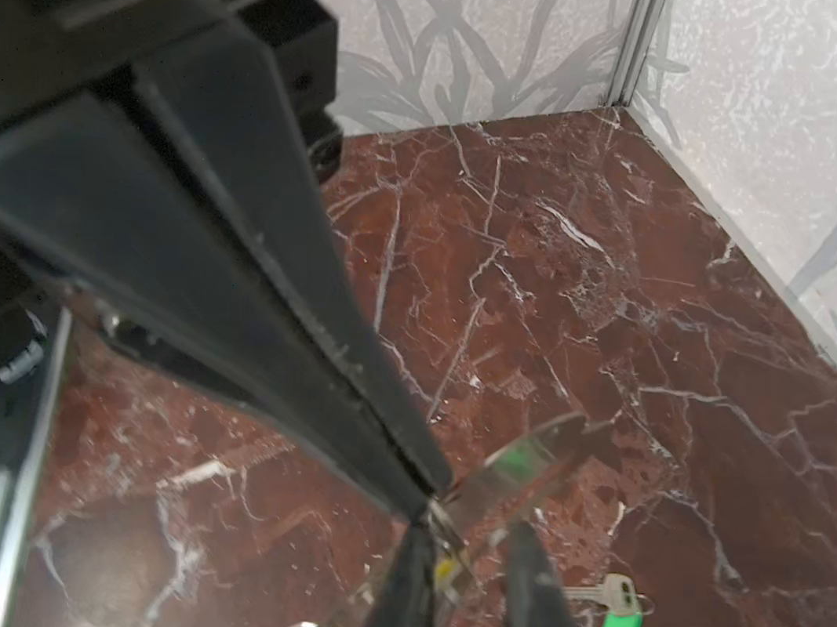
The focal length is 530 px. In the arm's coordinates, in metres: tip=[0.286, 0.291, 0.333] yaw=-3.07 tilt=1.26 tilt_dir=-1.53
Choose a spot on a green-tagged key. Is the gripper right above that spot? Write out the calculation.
Green-tagged key: pixel (614, 624)
Where the gripper would land: below the picture
Error right in the picture ≈ 0.139 m
Error up in the picture ≈ 0.054 m
Picture right, in the arm's axes = (cos(yaw), sin(yaw)) = (cos(-3.07), sin(-3.07)) = (-0.997, -0.072)
Picture up, in the arm's axes = (-sin(yaw), cos(yaw)) = (0.072, -0.997)
Move = error right * picture right + error up * picture up = 0.139 * (-0.997, -0.072) + 0.054 * (0.072, -0.997) = (-0.135, -0.064) m
Goal = tip + move = (0.286, 0.291) + (-0.135, -0.064) = (0.151, 0.227) m
Distance to move = sqrt((-0.135)^2 + (-0.064)^2) = 0.149 m
Lined up (within 0.02 m)? 0.149 >= 0.02, so no
